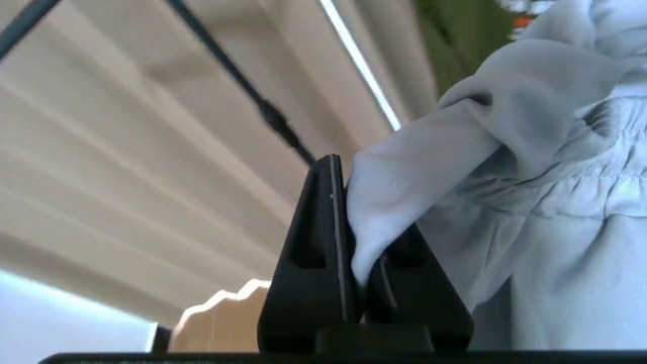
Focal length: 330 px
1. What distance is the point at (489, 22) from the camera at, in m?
Approximately 0.482m.
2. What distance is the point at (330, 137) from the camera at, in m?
Approximately 0.896m.
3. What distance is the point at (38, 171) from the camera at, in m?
Approximately 0.875m.
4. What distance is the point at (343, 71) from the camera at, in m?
Approximately 0.728m.
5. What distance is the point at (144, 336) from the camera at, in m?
Approximately 1.586m.
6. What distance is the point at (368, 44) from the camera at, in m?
Approximately 0.662m.
